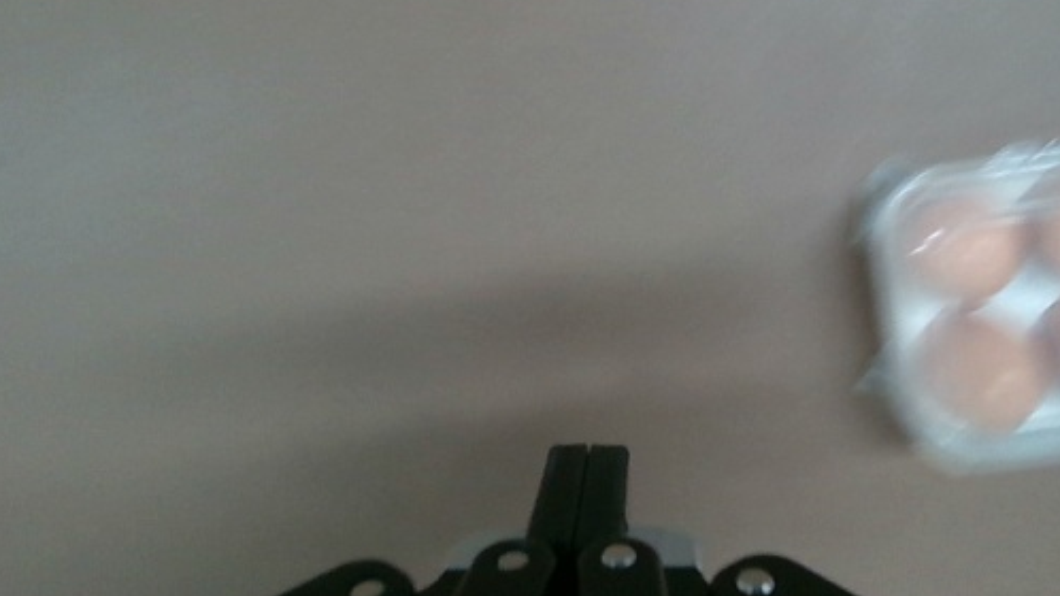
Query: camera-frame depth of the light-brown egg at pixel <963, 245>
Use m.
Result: 0.271
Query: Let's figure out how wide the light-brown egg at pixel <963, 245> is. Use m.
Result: 0.039
